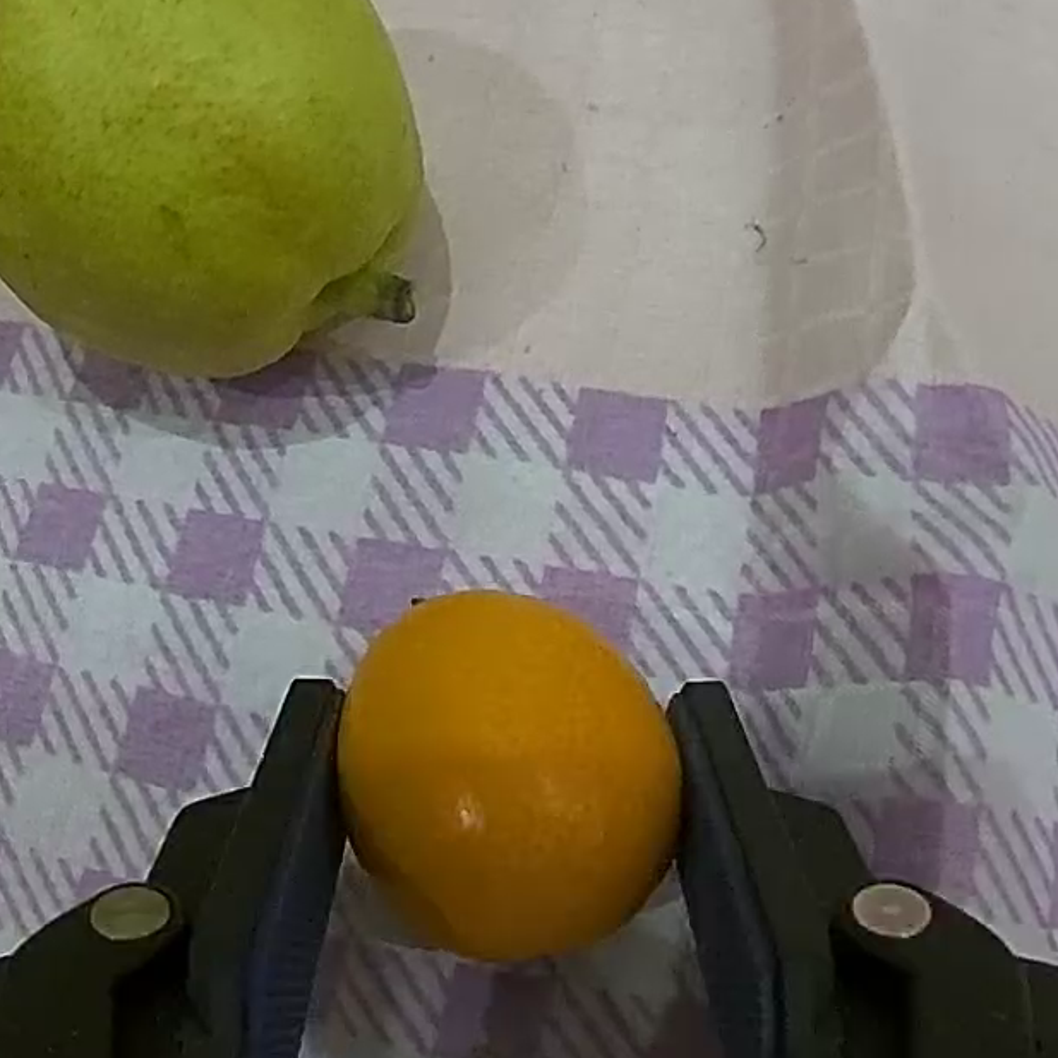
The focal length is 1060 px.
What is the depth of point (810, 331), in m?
0.141
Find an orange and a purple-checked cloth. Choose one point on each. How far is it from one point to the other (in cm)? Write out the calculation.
Orange: at (506, 751), depth ≈ 9.8 cm
Purple-checked cloth: at (868, 55), depth ≈ 14.7 cm
Difference in the image plane ≈ 10.4 cm
Depth difference = 14.7 − 9.8 = 4.9 cm
Total distance = √(difference in the image plane² + depth difference²) = √(10.4² + 4.9²) = 11.5 cm
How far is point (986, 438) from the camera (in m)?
0.121
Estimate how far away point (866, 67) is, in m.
0.147
